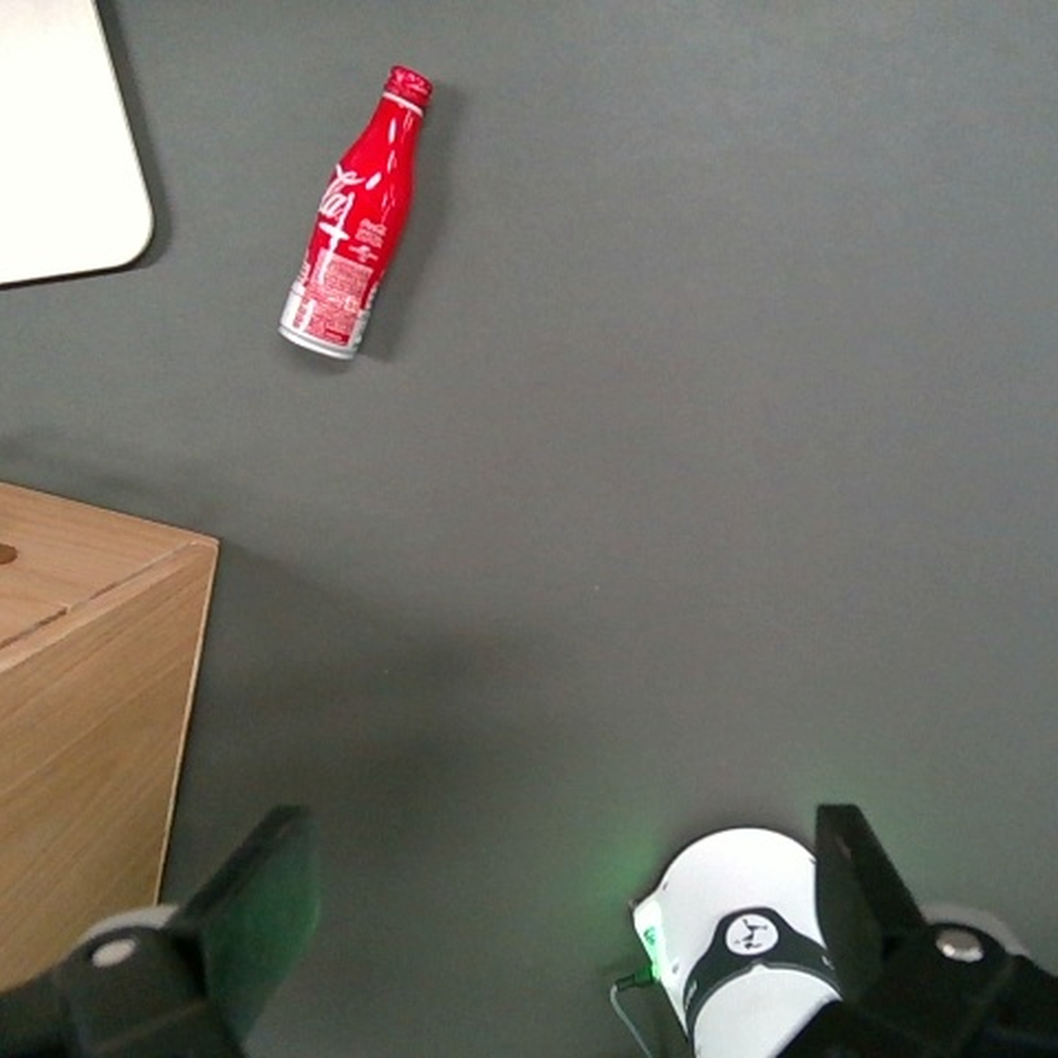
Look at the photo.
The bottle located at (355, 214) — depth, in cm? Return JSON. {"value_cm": 52.8}
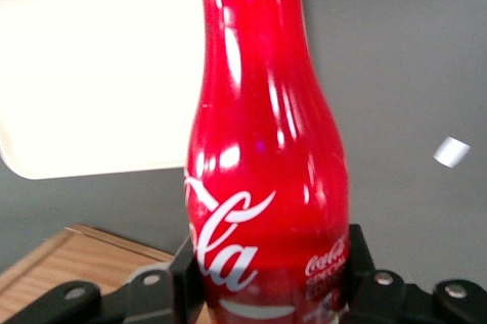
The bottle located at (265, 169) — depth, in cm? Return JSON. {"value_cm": 9.0}
